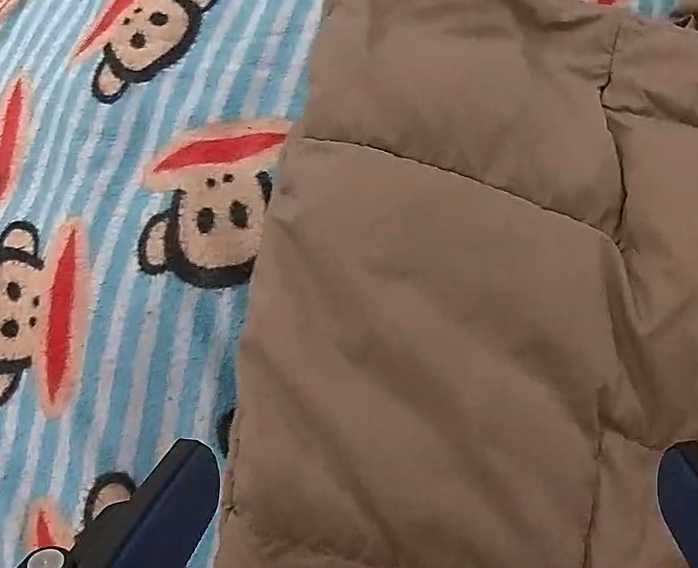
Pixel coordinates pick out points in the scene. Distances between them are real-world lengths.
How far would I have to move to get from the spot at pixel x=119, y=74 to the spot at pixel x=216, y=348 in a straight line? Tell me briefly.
The distance is about 14.6 centimeters.

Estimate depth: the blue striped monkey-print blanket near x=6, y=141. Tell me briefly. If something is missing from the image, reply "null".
That's 24.6 centimeters.

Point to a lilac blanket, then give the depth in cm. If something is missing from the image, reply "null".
null

